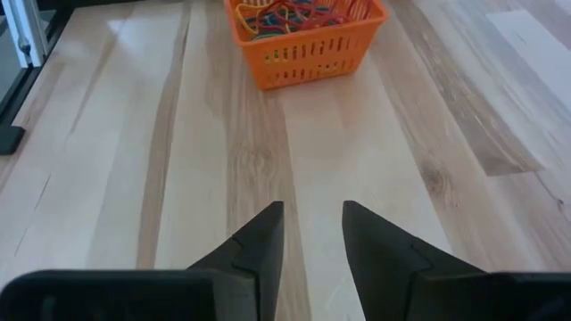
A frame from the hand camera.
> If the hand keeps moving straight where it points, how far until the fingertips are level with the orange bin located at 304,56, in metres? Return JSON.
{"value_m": 0.142}
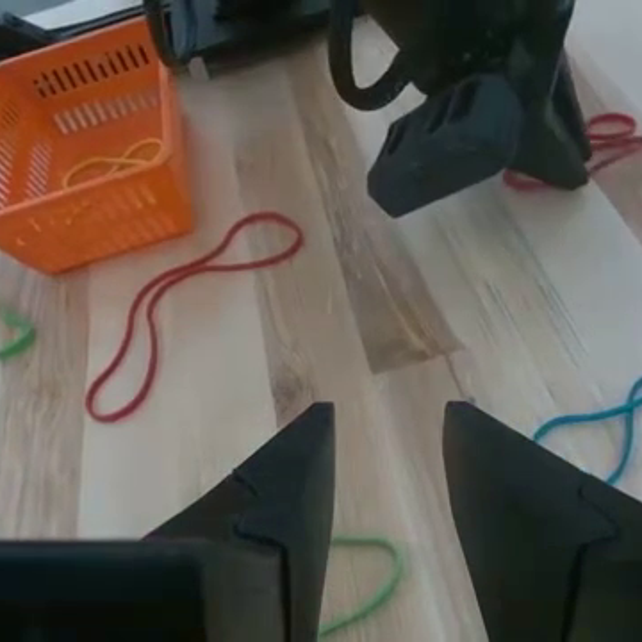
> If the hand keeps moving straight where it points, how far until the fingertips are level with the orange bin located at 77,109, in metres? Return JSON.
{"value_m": 0.309}
